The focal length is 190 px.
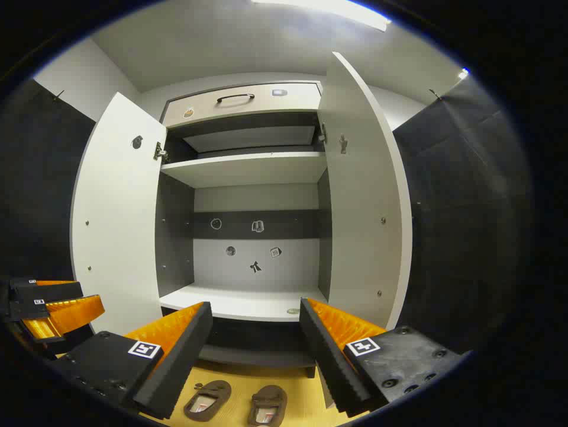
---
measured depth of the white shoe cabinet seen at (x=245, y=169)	55.8 cm
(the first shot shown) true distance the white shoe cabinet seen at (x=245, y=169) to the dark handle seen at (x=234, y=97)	27.9 cm
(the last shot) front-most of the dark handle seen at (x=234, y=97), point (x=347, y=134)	point (x=347, y=134)
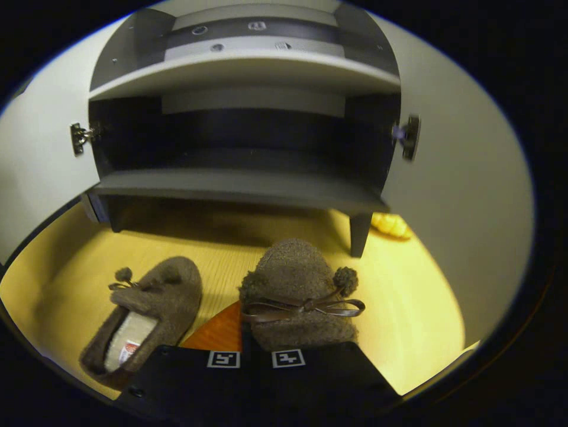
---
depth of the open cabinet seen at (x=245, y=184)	22.4 cm
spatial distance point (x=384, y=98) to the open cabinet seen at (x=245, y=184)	24.3 cm
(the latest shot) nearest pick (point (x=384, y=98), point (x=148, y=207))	point (x=384, y=98)
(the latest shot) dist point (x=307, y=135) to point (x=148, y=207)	41.7 cm
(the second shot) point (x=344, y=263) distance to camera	27.6 cm
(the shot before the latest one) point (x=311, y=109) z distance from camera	48.4 cm
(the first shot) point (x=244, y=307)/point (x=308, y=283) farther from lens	point (x=308, y=283)
